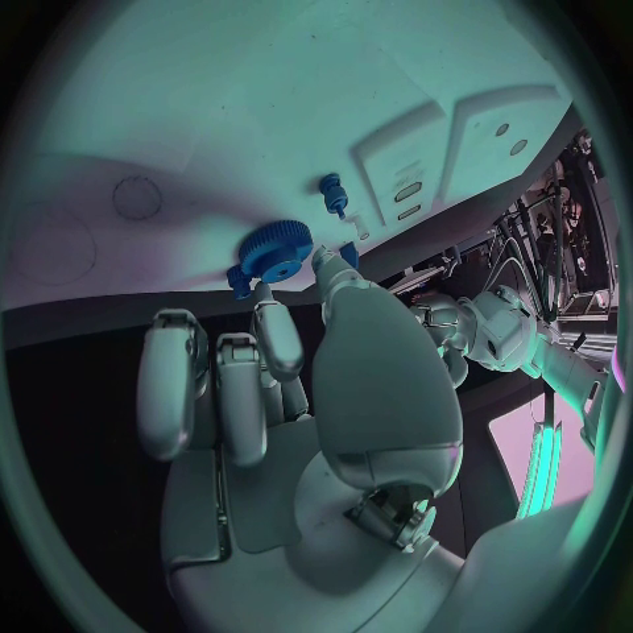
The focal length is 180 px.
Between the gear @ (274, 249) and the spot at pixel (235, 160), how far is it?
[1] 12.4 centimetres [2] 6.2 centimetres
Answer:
2
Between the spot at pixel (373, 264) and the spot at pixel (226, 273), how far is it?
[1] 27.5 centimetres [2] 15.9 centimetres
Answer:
1
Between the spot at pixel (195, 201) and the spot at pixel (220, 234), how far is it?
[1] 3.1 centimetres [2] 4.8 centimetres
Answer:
1
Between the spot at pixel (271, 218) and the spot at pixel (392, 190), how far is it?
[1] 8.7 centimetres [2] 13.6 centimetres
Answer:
1
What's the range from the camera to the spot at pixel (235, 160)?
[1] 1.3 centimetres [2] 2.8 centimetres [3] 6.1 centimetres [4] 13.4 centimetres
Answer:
3
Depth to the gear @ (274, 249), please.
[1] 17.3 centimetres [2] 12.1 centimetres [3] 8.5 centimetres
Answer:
2
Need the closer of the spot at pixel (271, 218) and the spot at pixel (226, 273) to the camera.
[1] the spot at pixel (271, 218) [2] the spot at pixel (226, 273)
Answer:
1
